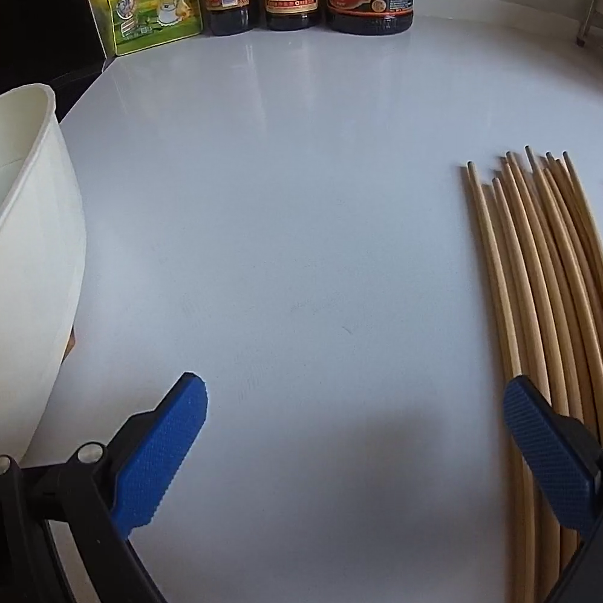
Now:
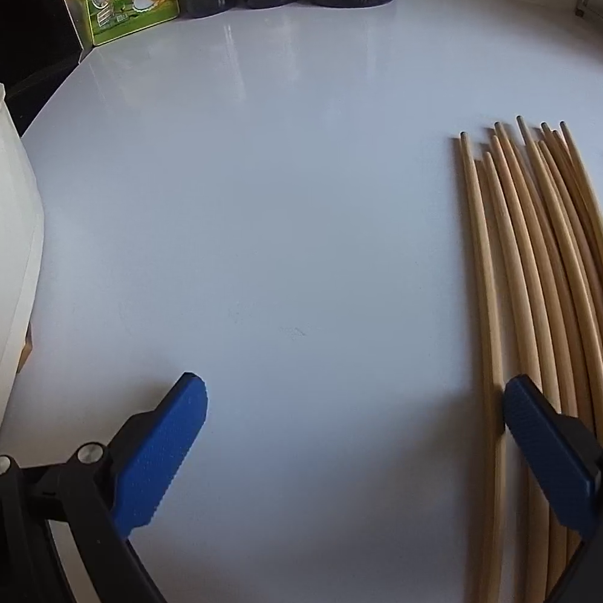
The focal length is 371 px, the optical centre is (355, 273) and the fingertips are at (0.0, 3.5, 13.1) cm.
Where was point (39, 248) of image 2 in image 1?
[84, 248]
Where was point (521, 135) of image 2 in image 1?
[529, 163]
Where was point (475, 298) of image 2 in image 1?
[485, 309]
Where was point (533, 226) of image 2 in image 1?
[540, 245]
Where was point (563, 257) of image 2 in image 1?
[567, 273]
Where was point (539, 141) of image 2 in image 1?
[544, 169]
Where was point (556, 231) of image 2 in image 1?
[560, 250]
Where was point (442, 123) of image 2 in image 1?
[452, 150]
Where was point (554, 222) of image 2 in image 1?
[559, 242]
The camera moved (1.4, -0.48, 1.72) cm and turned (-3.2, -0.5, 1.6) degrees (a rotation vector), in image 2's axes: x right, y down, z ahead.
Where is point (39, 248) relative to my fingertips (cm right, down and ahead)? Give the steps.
Match in image 1: (84, 248)
Lens distortion: too large to triangulate
Estimated depth ≈ 13.6 cm
Right of the camera ≈ -15.9 cm
Down from the camera ≈ -1.2 cm
Offset = (right, down, depth) − fingertips = (-15.9, -1.2, 13.6) − (0.0, 3.5, 13.1) = (-15.9, -4.7, 0.5) cm
Between the fingers? no
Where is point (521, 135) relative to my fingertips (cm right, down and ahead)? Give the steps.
Match in image 1: (529, 163)
Lens distortion: too large to triangulate
Estimated depth ≈ 19.3 cm
Right of the camera ≈ 9.8 cm
Down from the camera ≈ -8.2 cm
Offset = (right, down, depth) − fingertips = (9.8, -8.2, 19.3) − (0.0, 3.5, 13.1) = (9.8, -11.7, 6.2) cm
Between the fingers? no
